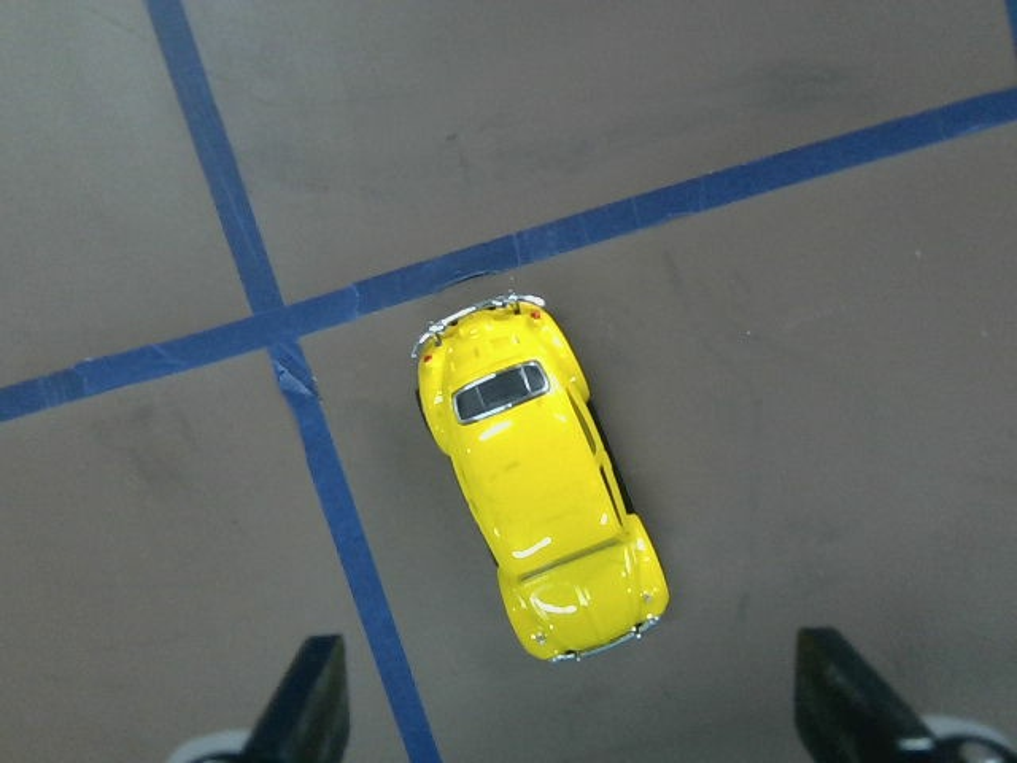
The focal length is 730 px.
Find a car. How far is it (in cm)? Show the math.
Location: (502, 390)
Opposite edges: (466, 307), (610, 646)
Apparent size = √((610 − 466)² + (646 − 307)²) = 368 px
True size ≈ 10.9 cm
Depth = focal length × true size ÷ apparent size = 730 × 10.9 ÷ 368 = 21.6 cm
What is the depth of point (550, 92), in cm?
21.6
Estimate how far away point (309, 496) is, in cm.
23.2
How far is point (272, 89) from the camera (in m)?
0.21
